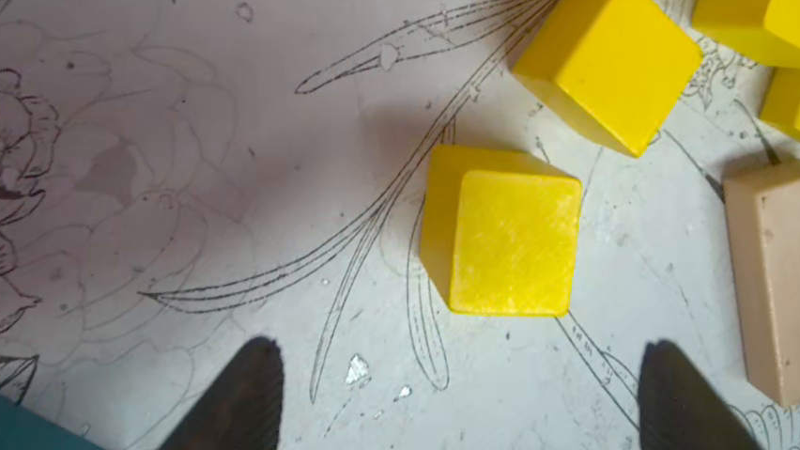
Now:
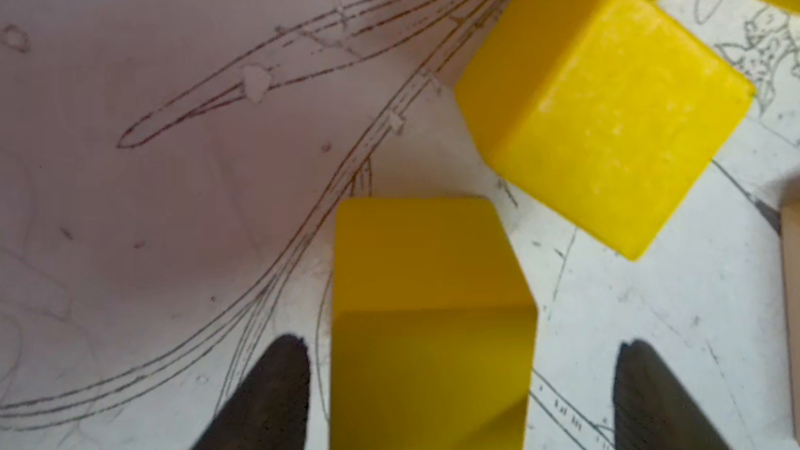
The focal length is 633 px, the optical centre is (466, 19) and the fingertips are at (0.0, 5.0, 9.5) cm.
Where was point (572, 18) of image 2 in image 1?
[598, 2]
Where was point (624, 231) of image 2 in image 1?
[630, 131]
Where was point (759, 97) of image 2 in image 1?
[703, 97]
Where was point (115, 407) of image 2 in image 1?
[261, 299]
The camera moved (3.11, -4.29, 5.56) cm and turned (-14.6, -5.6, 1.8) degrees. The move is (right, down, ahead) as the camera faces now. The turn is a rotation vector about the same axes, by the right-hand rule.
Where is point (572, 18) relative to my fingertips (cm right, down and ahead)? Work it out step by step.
Same point in image 1: (598, 2)
Lens distortion: small
Without the rotation = (598, 2) rotated by (14.6, 5.6, -1.8) degrees = (668, -173)
Parallax in y = -173 - 18 = -191 px
Pixels from centre = -173 - 19 = -192 px
Depth = (focal length · move down - pixels from centre · move ahead) / parallax = (633 · (-4.29) - (-192) · 5.56) / (-191) = (-2715.57 - (-1067.52)) / (-191) = -1648.05 / (-191) = 8.6 cm
Right of the camera = (x - centre x) · depth / focal length = (572 - 466) · 8.6 / 633 = 1.4 cm
Down from the camera = (y - centre y) · depth / focal length = (18 - 19) · 8.6 / 633 = 0.0 cm
From the fingertips = (right, down, depth) - fingertips = (1.4, 0.0, 8.6) - (0.0, 5.0, 9.5) = (1.4, -5.0, -0.9) cm
Between the fingers? no
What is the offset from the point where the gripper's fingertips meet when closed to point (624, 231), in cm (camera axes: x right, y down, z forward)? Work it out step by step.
Same point in image 1: (630, 131)
Lens distortion: small
Without the rotation = (630, 131) rotated by (14.6, 5.6, -1.8) degrees = (697, -37)
Parallax in y = -37 - 231 = -268 px
Pixels from centre = -37 - 19 = -56 px
Depth = (focal length · move down - pixels from centre · move ahead) / parallax = (633 · (-4.29) - (-56) · 5.56) / (-268) = (-2715.57 - (-311.36)) / (-268) = -2404.21 / (-268) = 9.0 cm
Right of the camera ≈ 2.3 cm
Down from the camera ≈ 2.8 cm
From the fingertips = (right, down, depth) - fingertips = (2.3, 2.8, 9.0) - (0.0, 5.0, 9.5) = (2.3, -2.2, -0.5) cm
Between the fingers? no
